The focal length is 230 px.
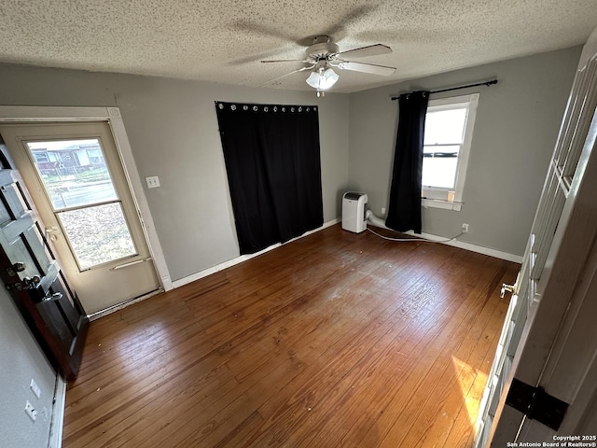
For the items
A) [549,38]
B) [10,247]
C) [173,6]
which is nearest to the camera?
[173,6]

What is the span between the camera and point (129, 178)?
7.38ft

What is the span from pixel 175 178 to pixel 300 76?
1763mm

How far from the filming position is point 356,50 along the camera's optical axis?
142 centimetres

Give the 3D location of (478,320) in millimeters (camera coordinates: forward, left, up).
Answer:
(2049, -1576, -848)

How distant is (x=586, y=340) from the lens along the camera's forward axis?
461 millimetres

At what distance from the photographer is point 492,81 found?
2535 millimetres

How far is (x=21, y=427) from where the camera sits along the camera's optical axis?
45.4 inches

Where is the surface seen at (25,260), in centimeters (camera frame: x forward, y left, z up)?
(156, 182, -25)

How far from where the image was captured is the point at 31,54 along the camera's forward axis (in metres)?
1.52

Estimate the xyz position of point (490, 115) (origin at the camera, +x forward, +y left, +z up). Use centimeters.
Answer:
(267, -220, 125)

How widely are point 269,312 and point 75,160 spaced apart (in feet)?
7.26

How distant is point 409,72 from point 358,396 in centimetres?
327

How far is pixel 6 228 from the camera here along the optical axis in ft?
4.65

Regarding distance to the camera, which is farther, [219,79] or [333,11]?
[219,79]

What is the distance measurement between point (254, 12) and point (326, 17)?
16.0 inches

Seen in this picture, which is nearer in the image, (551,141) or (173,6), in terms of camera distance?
(173,6)

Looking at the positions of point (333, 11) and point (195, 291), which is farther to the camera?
point (195, 291)

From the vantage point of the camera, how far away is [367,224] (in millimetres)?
4199

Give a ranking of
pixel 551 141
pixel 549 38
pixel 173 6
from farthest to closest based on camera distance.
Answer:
pixel 551 141, pixel 549 38, pixel 173 6

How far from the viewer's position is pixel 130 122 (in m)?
2.17

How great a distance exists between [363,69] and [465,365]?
230 centimetres

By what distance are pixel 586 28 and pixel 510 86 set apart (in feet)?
2.70
